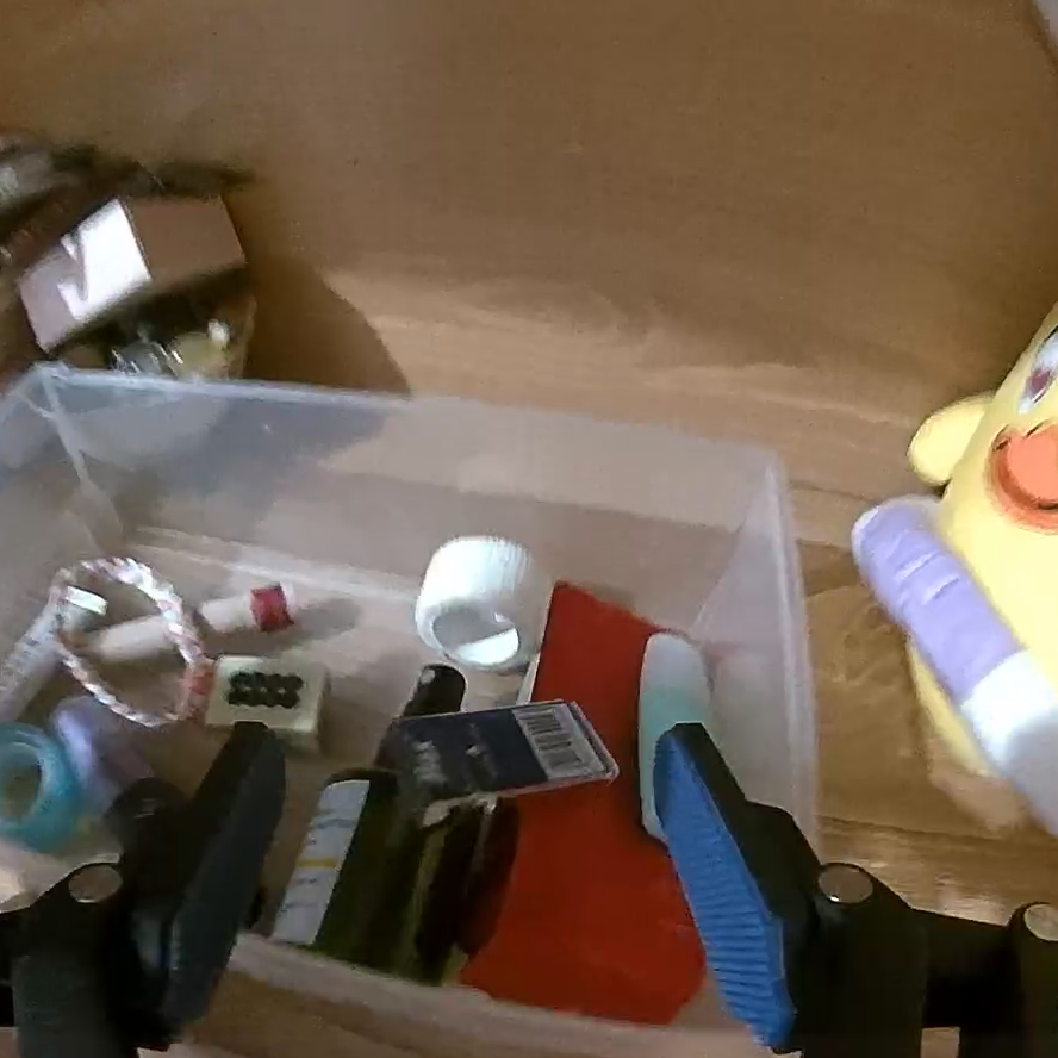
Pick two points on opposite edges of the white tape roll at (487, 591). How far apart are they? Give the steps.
Real size ≈ 3.8 cm
Opposite edges: (421, 588), (546, 619)
Size in the image = sqrt((546 - 421)^2 + (619 - 588)^2) = 129 px
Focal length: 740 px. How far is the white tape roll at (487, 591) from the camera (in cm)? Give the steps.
Depth = focal length * real size / size in the image = 740 * 3.8 / 129 = 21.8 cm
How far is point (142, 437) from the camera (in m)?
0.242
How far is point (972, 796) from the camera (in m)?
0.196
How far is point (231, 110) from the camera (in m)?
0.253
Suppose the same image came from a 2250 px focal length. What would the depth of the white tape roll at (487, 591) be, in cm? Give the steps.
Depth = focal length * real size / size in the image = 2250 * 3.8 / 129 = 66.3 cm
